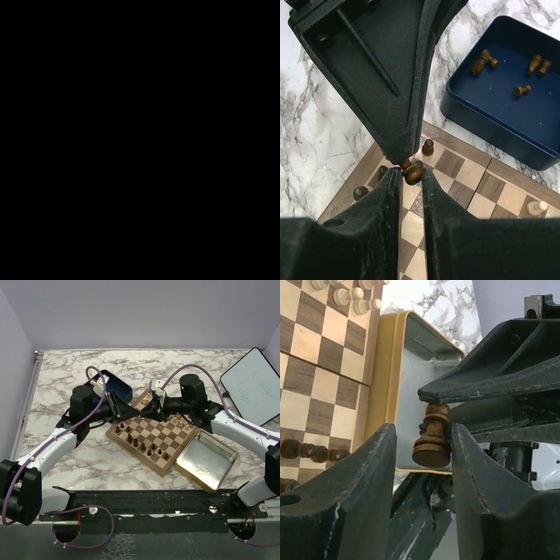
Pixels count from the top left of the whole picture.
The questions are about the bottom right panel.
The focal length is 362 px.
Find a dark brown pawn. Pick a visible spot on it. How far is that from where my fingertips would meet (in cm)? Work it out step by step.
Where the fingertips would meet: pixel (422, 431), depth ≈ 14.9 cm
Dark brown pawn: pixel (432, 435), depth ≈ 14.9 cm
Forward = object depth − fingertip depth = 14.9 − 14.9 = 0.0 cm
Right of the fingertips ≈ 0.4 cm
Down from the fingertips ≈ 0.2 cm
Distance = √(forward² + right² + down²) = √(0.0² + 0.4² + 0.2²) = 0.4 cm
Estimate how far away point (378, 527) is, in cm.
10.0
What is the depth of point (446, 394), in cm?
15.3
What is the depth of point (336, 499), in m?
0.07
